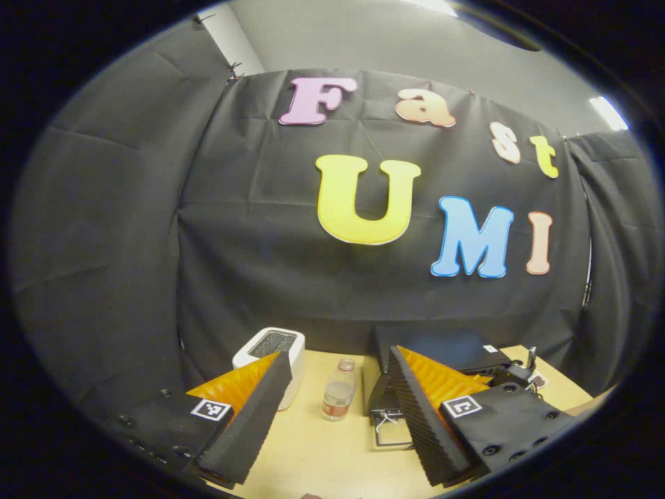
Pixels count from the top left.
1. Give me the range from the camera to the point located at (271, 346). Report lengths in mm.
approximately 501 mm
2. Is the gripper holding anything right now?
No, it's empty
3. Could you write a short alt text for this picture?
A fisheye view of two gripper fingers over a light wooden table, with colourful letters on a black curtain behind it.
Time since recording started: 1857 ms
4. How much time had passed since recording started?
1857 ms
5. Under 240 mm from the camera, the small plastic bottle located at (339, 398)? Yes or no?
no
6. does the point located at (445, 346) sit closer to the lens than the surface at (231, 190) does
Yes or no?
yes
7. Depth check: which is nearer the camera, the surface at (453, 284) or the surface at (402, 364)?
the surface at (402, 364)
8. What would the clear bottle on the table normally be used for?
It is normally used for holding a drink, such as water.
